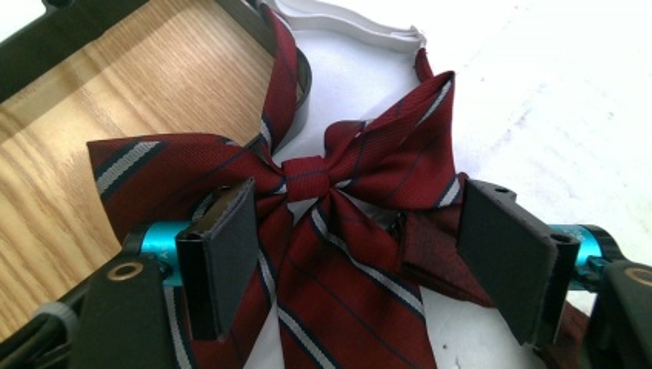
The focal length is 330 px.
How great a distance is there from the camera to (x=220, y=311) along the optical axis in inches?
2.71

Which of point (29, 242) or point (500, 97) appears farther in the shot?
point (500, 97)

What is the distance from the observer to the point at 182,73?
15.2 cm

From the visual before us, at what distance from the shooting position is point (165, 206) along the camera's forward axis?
8.7 cm

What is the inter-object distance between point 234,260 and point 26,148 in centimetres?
12.8

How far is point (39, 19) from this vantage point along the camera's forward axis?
0.436 ft

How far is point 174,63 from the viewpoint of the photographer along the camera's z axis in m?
0.152

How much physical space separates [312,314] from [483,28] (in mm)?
165

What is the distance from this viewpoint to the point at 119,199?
91 millimetres

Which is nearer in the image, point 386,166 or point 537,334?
point 537,334

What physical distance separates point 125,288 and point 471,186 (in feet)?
0.280

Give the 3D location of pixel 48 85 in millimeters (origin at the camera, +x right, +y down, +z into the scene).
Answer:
(-123, -44, 147)

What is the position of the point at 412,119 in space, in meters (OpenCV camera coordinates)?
(0.026, -0.020, 0.100)

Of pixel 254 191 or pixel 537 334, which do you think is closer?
pixel 537 334

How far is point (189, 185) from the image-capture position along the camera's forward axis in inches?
3.39

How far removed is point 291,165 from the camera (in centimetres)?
10.9
